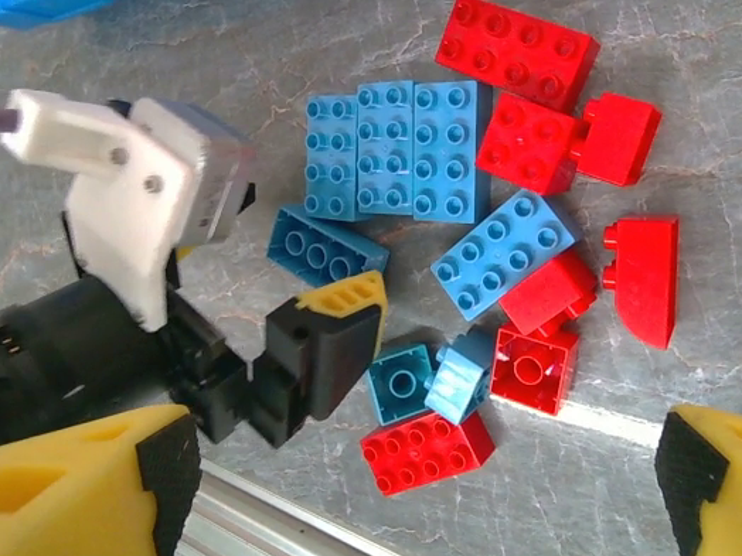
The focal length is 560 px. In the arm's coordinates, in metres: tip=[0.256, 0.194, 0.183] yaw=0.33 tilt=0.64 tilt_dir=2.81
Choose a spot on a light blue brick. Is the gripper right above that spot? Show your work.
Light blue brick: pixel (527, 229)
Spot straight below the gripper: (609, 289)
Gap right in the picture ≈ -0.037 m
Gap up in the picture ≈ 0.021 m
Picture right, in the arm's axes = (cos(yaw), sin(yaw)) = (cos(0.33), sin(0.33)) = (0.946, 0.324)
Picture up, in the arm's axes = (-sin(yaw), cos(yaw)) = (-0.324, 0.946)
Move = gap right * picture right + gap up * picture up = -0.037 * (0.946, 0.324) + 0.021 * (-0.324, 0.946) = (-0.042, 0.008) m
Target = tip + move = (0.256, 0.194) + (-0.042, 0.008) = (0.214, 0.202) m
Distance to move = sqrt((-0.042)^2 + 0.008^2) = 0.043 m
Lined up (within 0.02 m)? 0.043 >= 0.02, so no
